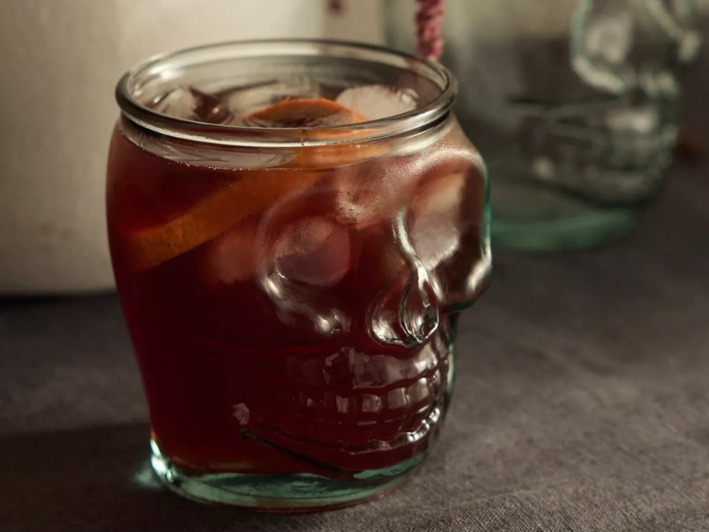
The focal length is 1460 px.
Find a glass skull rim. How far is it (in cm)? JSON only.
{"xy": [283, 134], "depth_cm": 31.9}
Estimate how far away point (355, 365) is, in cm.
33.9
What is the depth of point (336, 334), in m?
0.34
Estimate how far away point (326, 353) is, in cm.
33.7
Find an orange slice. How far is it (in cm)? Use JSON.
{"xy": [251, 185], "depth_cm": 32.5}
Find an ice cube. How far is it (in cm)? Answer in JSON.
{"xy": [267, 95], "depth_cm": 37.5}
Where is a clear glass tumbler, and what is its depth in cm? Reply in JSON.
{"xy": [294, 266], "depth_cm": 33.0}
